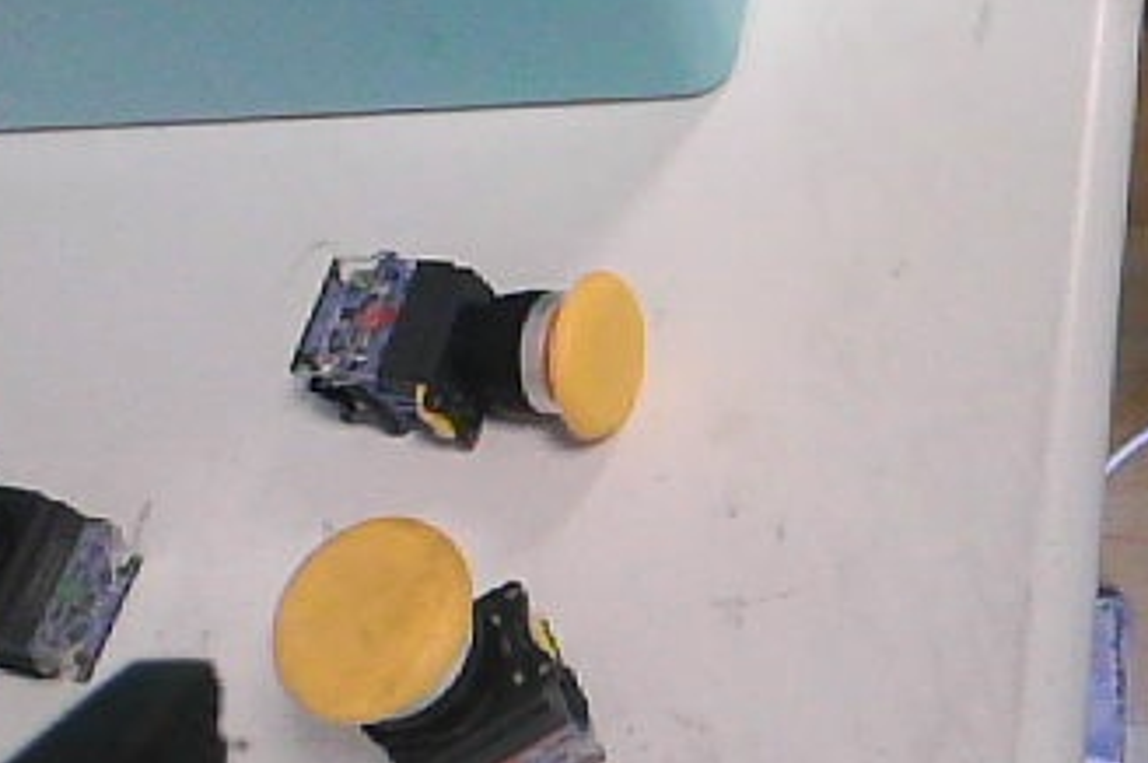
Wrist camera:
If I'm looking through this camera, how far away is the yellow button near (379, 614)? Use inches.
Roughly 12.2 in.
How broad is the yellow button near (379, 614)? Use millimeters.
Close to 36 mm.
